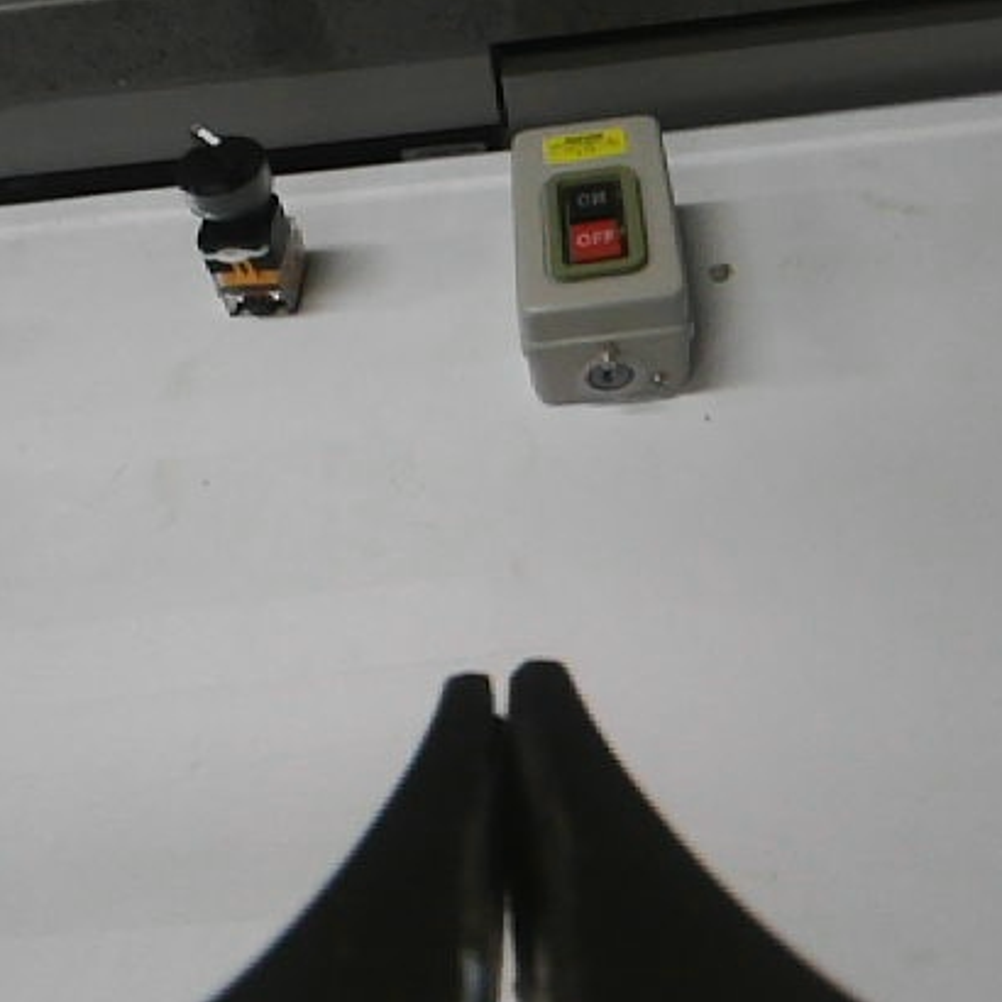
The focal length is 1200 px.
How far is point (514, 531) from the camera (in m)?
0.404
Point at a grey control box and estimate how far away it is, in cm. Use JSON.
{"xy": [597, 257], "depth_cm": 40.6}
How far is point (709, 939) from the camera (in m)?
0.070
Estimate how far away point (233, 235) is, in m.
0.454
